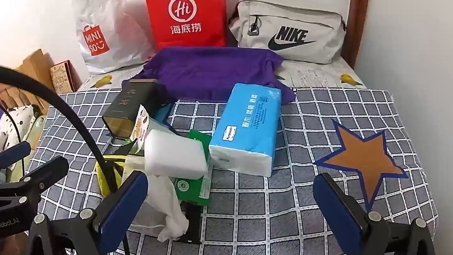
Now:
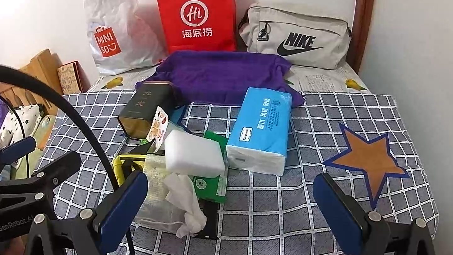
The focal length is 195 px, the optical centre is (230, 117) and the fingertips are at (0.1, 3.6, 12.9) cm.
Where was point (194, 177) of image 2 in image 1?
[176, 179]
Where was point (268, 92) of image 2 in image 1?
[255, 88]
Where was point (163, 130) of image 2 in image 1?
[144, 130]
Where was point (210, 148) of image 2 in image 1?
[192, 149]
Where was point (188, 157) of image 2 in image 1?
[167, 158]
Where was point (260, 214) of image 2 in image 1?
[246, 217]
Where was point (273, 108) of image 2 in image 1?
[260, 104]
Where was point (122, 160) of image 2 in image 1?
[105, 162]
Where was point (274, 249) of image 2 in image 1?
out of view
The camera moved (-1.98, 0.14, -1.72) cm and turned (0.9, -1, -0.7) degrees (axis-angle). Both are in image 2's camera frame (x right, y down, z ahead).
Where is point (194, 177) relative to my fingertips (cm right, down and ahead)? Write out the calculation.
Same point in image 1: (176, 179)
Lens distortion: too large to triangulate
Estimated depth ≈ 27.2 cm
Right of the camera ≈ -5.3 cm
Down from the camera ≈ 8.8 cm
Offset = (right, down, depth) − fingertips = (-5.3, 8.8, 27.2) − (0.1, 3.6, 12.9) = (-5.4, 5.2, 14.3) cm
Would closing now pinch that exact spot? no
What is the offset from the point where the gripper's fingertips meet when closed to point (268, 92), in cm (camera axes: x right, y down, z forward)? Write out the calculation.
Same point in image 1: (255, 88)
Lens distortion: small
With the camera's turn undone = (255, 88) rotated by (-0.9, 1, 0.7) degrees = (259, 91)
Shift in x = 259 − 268 = -9 px, too small to triangulate
Estimated depth ≈ 36.6 cm
Right of the camera = (x − centre x) × depth ÷ focal length = (268 − 230) × 36.6 ÷ 195 = 7.1 cm
Down from the camera = (y − centre y) × depth ÷ focal length = (92 − 117) × 36.6 ÷ 195 = -4.7 cm
Offset = (right, down, depth) − fingertips = (7.1, -4.7, 36.6) − (0.1, 3.6, 12.9) = (7.0, -8.3, 23.7) cm
Would closing now pinch that exact spot? no
